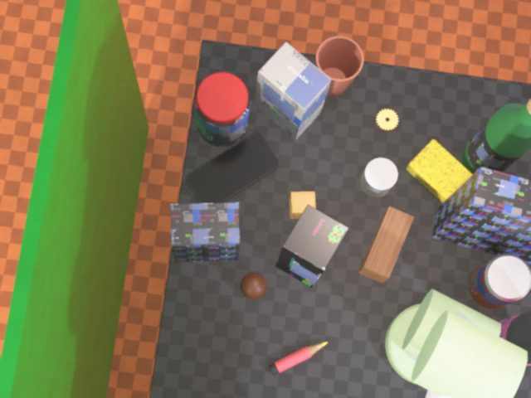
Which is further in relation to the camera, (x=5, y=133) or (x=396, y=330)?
(x=5, y=133)

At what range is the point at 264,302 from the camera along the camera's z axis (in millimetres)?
1575

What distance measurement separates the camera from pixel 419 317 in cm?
138.4

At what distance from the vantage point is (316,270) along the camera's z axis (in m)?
1.424

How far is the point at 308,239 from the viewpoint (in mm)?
1399

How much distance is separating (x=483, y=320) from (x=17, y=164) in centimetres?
126.8

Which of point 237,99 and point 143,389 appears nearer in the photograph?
point 237,99

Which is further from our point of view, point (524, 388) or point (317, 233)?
point (524, 388)

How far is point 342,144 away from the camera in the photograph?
163.9 centimetres

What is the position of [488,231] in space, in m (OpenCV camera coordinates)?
(0.338, 0.050, 1.474)

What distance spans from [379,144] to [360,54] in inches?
6.60

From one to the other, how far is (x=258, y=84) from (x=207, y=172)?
176 millimetres

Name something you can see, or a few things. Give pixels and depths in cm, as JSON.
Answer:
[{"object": "marker", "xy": [294, 358], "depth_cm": 154.0}, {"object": "sponge", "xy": [438, 171], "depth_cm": 159.8}]

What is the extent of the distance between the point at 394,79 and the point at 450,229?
0.302 m

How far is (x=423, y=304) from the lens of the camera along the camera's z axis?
1.408m

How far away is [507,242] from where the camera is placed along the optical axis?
4.941 ft

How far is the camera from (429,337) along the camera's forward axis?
48.19 inches

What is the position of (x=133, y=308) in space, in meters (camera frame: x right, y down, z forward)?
(-0.296, 0.247, 2.183)
